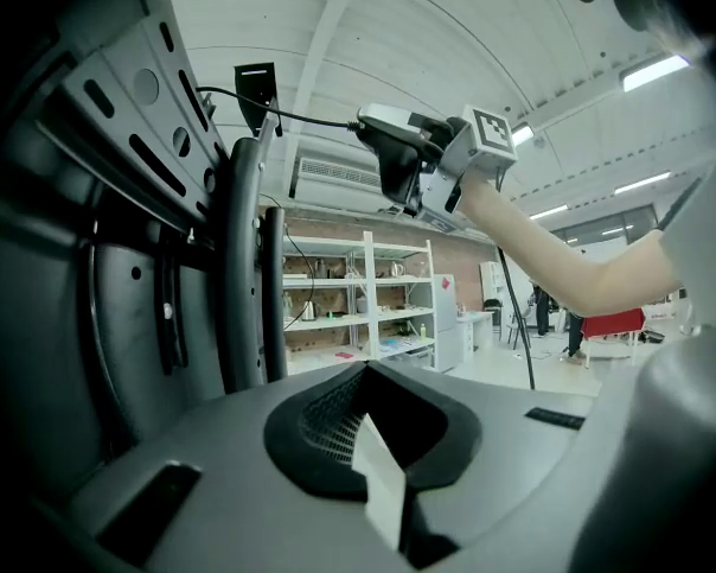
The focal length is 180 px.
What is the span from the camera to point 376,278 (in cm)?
215.6

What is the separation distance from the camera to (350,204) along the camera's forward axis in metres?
2.380

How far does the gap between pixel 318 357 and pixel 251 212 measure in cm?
197.7

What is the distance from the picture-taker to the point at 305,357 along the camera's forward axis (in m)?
1.950

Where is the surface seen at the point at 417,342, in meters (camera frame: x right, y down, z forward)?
(0.808, 0.762, 2.322)

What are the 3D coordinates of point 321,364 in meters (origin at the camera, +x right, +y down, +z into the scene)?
(-0.359, 0.781, 1.702)

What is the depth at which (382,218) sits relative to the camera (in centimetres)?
281.3

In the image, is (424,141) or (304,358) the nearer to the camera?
(424,141)

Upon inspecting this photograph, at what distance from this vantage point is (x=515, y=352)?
2.809 meters

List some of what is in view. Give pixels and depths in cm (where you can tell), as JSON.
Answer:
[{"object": "pole", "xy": [243, 261], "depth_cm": 19.0}, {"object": "thin black cable", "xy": [309, 120]}]

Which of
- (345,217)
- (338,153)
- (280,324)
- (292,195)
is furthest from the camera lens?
(345,217)

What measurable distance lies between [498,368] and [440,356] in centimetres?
114.8

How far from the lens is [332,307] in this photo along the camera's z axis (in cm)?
243.1

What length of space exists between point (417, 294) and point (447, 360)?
1150 millimetres

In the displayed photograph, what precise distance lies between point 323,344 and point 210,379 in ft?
7.355

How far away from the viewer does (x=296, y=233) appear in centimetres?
230.6

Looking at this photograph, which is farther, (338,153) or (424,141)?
(338,153)

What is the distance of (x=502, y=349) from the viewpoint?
3.104 metres
